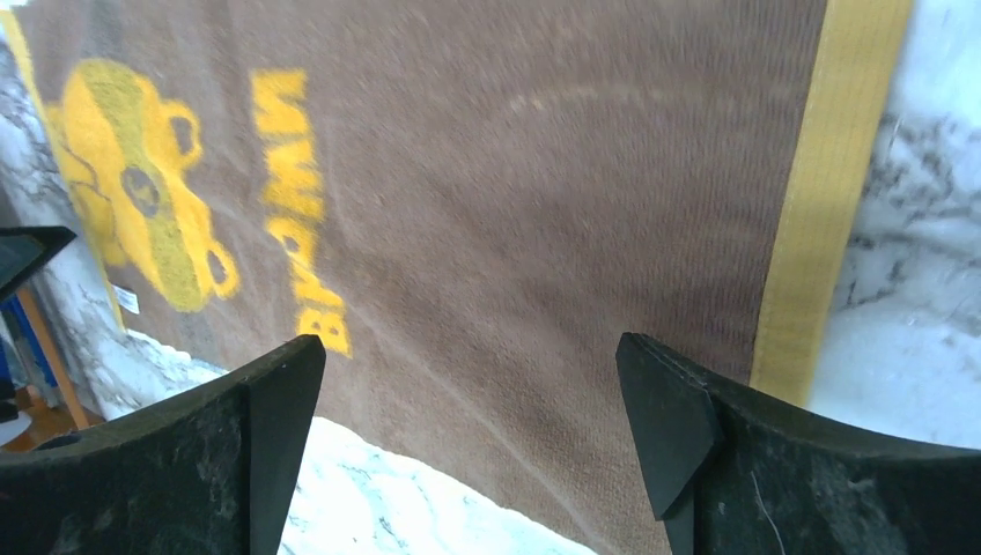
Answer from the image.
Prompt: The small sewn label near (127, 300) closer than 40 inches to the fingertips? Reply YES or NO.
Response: YES.

